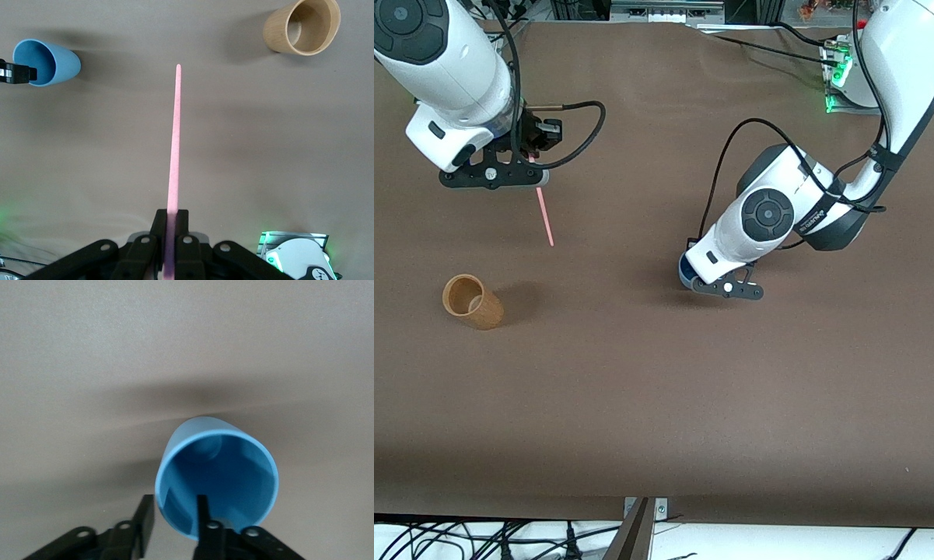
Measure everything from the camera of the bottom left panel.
Measured along the approach axis, the fingertips are short of the cup at column 222, row 472 by 0.042 m.
Aligning the TCP with the cup at column 222, row 472 requires a shift to the right.
